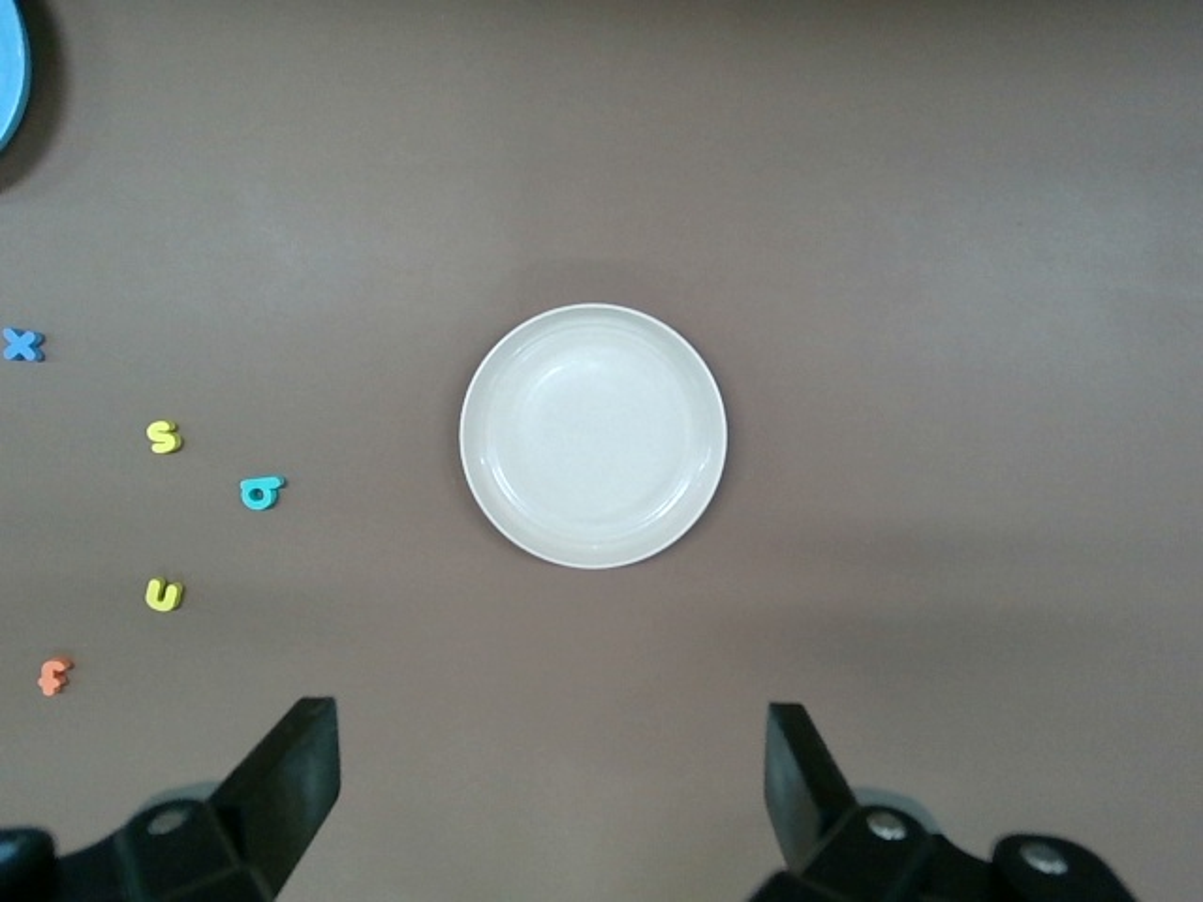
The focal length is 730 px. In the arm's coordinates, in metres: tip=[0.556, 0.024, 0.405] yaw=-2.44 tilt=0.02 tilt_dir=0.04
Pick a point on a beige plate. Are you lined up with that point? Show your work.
Beige plate: at (593, 436)
Going straight down, the gripper lands at: (597, 478)
Offset right in the image ≈ -0.003 m
Offset up in the image ≈ 0.032 m
Image right, in the arm's axes = (cos(yaw), sin(yaw)) = (cos(-2.44), sin(-2.44)) = (-0.764, -0.645)
Image up, in the arm's axes = (-sin(yaw), cos(yaw)) = (0.645, -0.764)
Move = offset right × image right + offset up × image up = -0.003 × (-0.764, -0.645) + 0.032 × (0.645, -0.764) = (0.023, -0.023) m
Target = tip + move = (0.556, 0.024) + (0.023, -0.023) = (0.579, 0.001) m
Distance to move = √(0.023² + (-0.023)²) = 0.033 m
Lined up (within 0.02 m)? 0.033 ≥ 0.02, so no
